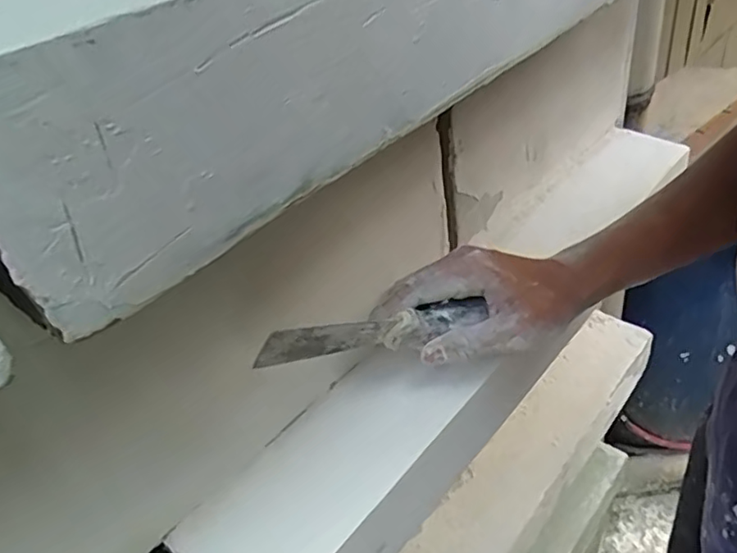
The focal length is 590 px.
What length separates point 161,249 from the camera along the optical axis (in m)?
0.19

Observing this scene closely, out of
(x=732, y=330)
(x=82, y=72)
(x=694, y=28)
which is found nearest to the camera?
(x=82, y=72)

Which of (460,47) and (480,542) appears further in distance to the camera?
(480,542)

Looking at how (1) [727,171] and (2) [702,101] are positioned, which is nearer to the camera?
(1) [727,171]

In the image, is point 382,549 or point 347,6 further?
point 382,549

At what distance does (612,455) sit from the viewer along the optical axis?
969 mm

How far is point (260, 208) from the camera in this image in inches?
8.39

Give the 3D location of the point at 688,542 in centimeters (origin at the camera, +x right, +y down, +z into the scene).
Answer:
(32.5, 27.1, 57.4)

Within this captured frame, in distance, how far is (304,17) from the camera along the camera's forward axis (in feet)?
0.66

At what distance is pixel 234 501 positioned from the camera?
1.200ft

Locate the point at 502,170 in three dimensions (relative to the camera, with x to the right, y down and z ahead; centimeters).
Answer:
(11.7, -9.3, 51.1)

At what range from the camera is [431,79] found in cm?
26.0

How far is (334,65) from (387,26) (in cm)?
3.1

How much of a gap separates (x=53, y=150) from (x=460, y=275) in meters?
0.27

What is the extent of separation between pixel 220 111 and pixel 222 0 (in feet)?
0.10

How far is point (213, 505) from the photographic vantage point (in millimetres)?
362

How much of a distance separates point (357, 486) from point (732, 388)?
1.097 ft

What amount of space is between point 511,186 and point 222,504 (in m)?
0.35

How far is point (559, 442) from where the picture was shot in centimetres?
68.6

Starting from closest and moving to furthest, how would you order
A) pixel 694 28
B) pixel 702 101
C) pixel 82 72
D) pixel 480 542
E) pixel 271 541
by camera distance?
1. pixel 82 72
2. pixel 271 541
3. pixel 480 542
4. pixel 702 101
5. pixel 694 28

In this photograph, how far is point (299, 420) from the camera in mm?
404

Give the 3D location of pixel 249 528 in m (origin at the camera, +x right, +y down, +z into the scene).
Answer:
(-0.069, 0.147, 0.354)

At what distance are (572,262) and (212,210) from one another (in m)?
0.29
